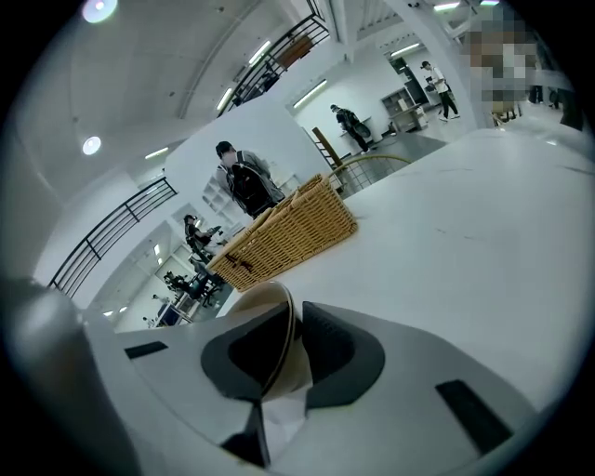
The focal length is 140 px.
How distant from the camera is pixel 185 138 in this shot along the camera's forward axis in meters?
4.173

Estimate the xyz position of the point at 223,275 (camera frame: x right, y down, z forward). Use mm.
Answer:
(-170, 93, 292)

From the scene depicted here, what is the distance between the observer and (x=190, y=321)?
1873mm

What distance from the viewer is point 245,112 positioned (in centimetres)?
187.6

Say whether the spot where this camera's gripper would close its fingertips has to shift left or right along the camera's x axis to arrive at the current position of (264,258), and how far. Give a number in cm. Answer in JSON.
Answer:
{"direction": "left", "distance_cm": 5.5}

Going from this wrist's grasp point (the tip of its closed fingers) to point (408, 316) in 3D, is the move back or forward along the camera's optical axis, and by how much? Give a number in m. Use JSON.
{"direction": "back", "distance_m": 0.025}

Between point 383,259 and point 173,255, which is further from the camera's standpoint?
point 173,255

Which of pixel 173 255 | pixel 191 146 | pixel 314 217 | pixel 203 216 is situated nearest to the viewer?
pixel 314 217

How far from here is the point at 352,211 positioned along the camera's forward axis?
0.852ft

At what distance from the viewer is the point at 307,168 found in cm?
227.2

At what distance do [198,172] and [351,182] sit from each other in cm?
347.2

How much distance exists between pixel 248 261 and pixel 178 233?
4772 mm

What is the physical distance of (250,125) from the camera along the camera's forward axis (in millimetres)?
2011

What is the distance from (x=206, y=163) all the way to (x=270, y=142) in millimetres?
1647

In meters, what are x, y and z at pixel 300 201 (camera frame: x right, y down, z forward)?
(0.004, -0.047, 0.190)

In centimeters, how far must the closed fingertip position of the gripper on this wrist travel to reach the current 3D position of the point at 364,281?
8.2

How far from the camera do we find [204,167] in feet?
8.907

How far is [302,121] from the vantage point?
371.8 centimetres

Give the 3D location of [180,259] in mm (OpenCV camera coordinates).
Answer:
(-6807, 1439, 6719)

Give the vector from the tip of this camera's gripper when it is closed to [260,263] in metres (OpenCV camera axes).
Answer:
(-0.064, 0.002, 0.156)

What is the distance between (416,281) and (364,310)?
5.3 cm

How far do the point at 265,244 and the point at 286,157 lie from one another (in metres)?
2.424

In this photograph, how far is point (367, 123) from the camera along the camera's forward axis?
9.871 feet

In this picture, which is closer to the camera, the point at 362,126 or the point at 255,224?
the point at 255,224

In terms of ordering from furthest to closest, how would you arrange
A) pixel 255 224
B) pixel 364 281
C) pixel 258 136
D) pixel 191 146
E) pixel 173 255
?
pixel 173 255 → pixel 191 146 → pixel 258 136 → pixel 255 224 → pixel 364 281

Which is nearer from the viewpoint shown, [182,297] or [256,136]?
[256,136]

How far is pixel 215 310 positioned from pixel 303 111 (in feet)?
18.679
